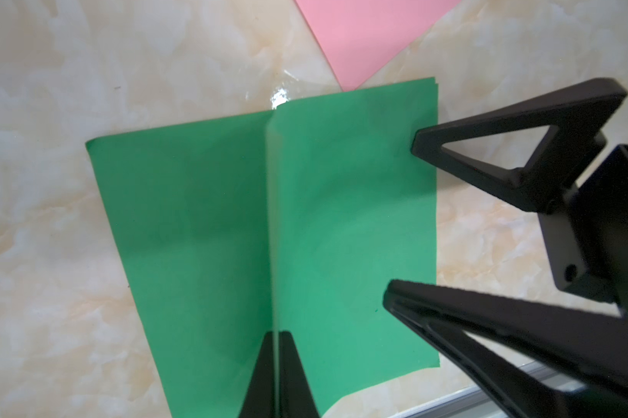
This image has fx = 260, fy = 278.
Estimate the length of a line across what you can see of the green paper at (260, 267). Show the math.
True size: about 18.9 cm
Opposite edges: (132, 292), (435, 235)
Size in pixels = sqrt((435 - 132)^2 + (292 - 235)^2) = 308 px
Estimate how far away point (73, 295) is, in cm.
13.5
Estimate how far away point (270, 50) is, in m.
0.129
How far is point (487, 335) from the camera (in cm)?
6.8
